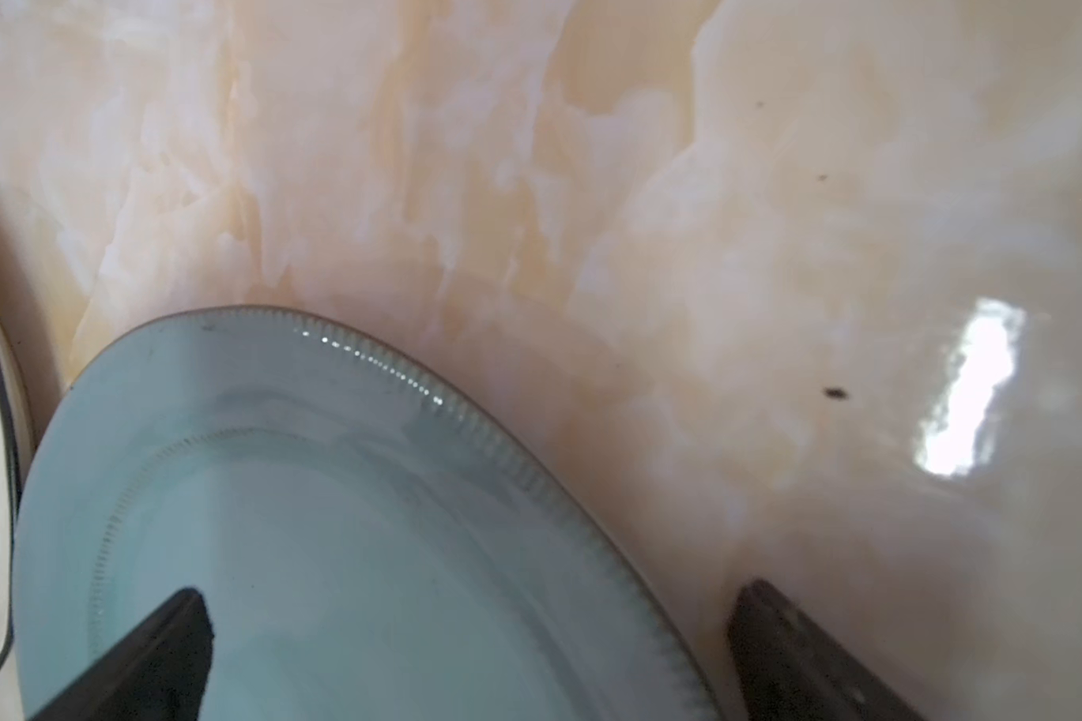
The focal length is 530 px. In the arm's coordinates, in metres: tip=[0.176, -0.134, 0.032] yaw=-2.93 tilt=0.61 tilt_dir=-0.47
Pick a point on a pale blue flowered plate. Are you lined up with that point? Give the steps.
Pale blue flowered plate: at (361, 670)
Going straight down, the gripper lands at: (511, 553)
Offset right in the picture ~ -0.034 m
Offset up in the picture ~ -0.031 m
Picture right, in the arm's axes = (cos(yaw), sin(yaw)) = (cos(-2.93), sin(-2.93)) = (-0.978, -0.210)
Picture up, in the arm's axes = (-sin(yaw), cos(yaw)) = (0.210, -0.978)
Move = offset right * picture right + offset up * picture up = -0.034 * (-0.978, -0.210) + (-0.031) * (0.210, -0.978) = (0.027, 0.037) m
Goal = tip + move = (0.176, -0.134) + (0.027, 0.037) = (0.203, -0.097) m
Distance to move = sqrt(0.027**2 + 0.037**2) = 0.046 m
Lined up (within 0.02 m)? 0.046 >= 0.02, so no
